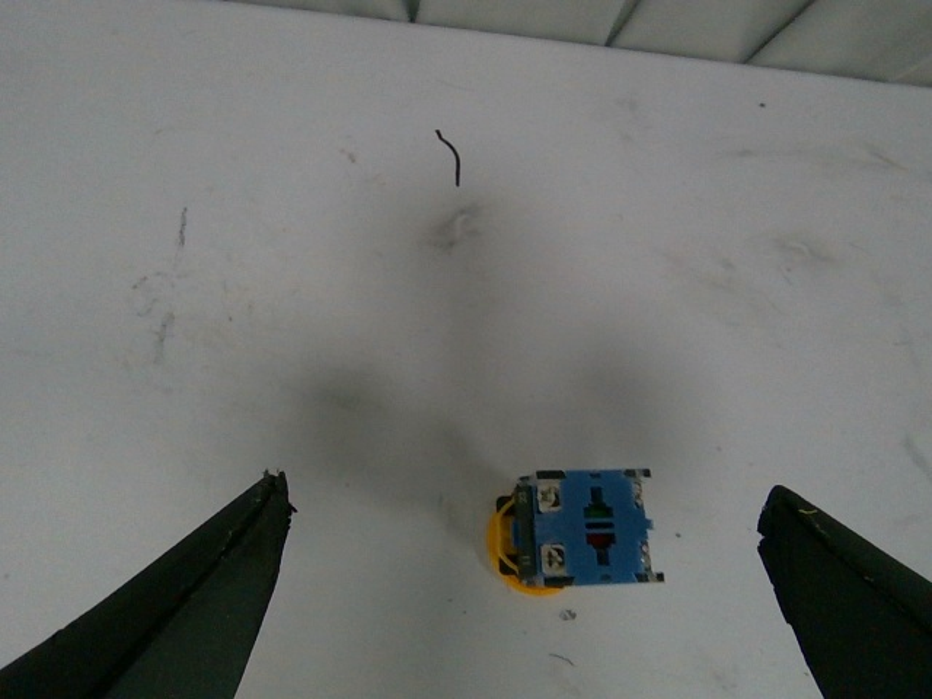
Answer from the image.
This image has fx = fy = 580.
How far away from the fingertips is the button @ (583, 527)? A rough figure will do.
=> approximately 6 centimeters
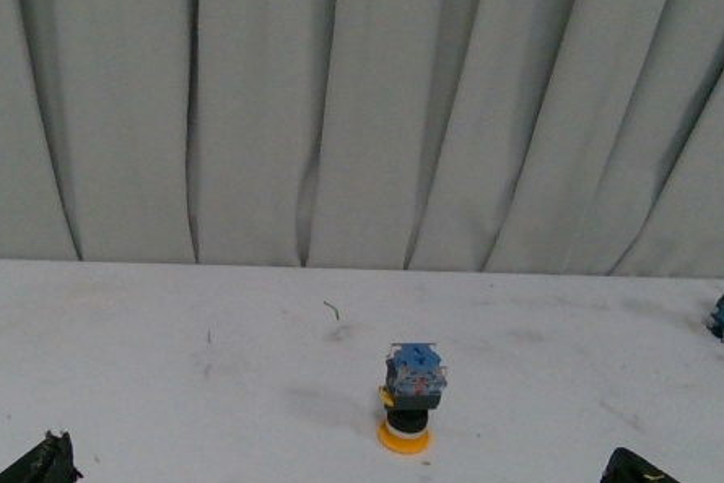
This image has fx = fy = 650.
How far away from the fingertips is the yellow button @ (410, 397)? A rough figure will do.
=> approximately 35 centimeters
